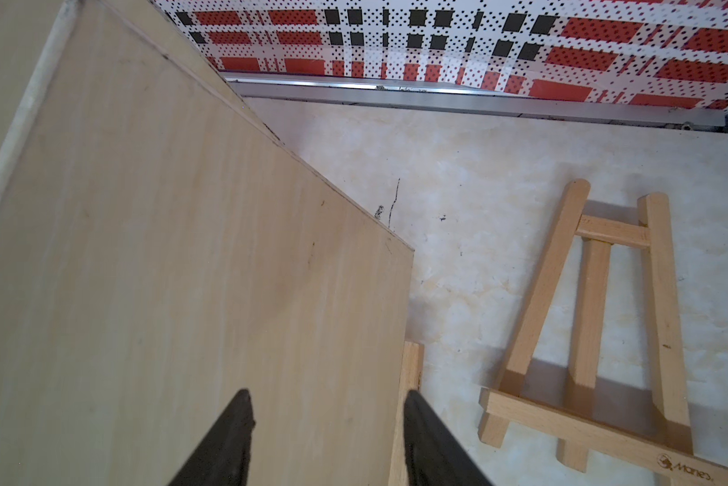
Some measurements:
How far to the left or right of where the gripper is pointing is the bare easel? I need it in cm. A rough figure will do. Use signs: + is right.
+23

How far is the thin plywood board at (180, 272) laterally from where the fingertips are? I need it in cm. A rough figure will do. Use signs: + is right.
-6

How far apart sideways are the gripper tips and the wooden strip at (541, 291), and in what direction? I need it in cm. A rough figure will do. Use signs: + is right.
+23

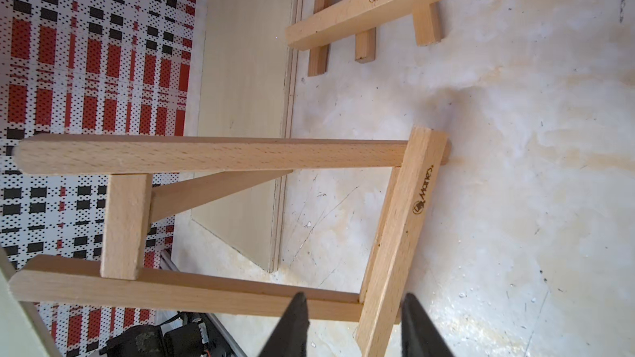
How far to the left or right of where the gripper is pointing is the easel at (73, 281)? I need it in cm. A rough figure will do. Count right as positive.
-16

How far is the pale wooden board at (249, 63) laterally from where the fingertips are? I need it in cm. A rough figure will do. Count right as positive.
-17

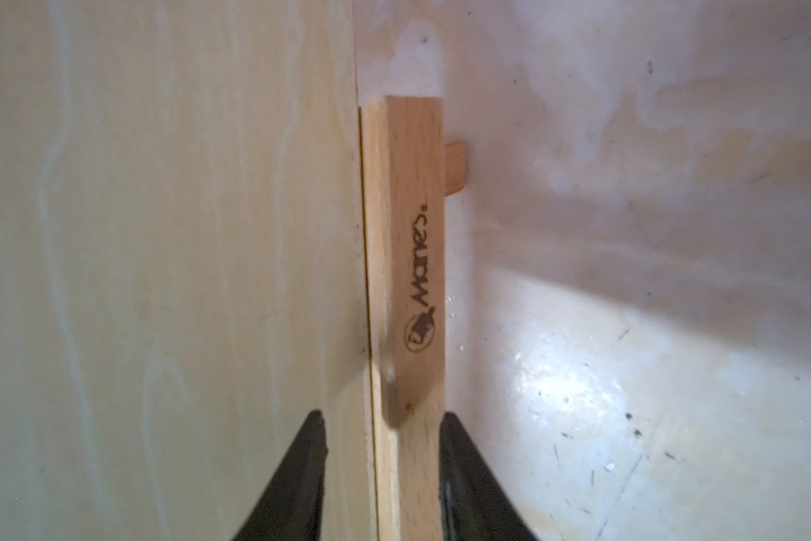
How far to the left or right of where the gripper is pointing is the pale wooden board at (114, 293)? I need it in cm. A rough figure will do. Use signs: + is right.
-5

